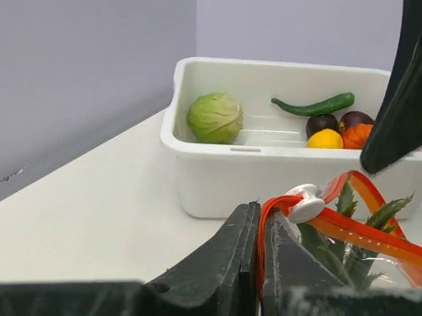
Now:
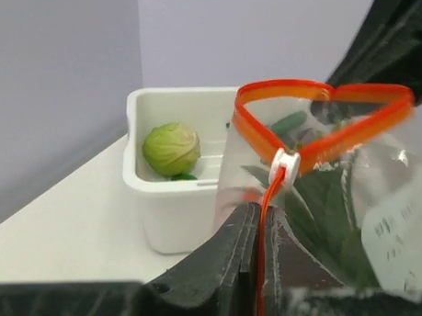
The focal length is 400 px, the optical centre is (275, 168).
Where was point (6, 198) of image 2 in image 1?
[59, 151]
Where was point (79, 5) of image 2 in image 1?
out of view
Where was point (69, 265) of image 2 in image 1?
[106, 217]
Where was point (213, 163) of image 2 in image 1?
[254, 137]
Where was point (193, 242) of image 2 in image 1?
[224, 208]
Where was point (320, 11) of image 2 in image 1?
out of view
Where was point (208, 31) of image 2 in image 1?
[262, 5]
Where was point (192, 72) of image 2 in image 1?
[244, 46]
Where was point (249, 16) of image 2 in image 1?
out of view
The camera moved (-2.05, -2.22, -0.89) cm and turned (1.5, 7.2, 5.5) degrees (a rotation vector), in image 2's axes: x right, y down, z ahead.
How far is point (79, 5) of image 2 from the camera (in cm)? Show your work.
Same point in image 1: out of view, so can't triangulate
Depth ≈ 70.2 cm
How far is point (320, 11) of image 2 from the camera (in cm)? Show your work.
Same point in image 1: out of view, so can't triangulate
Depth ≈ 76.1 cm
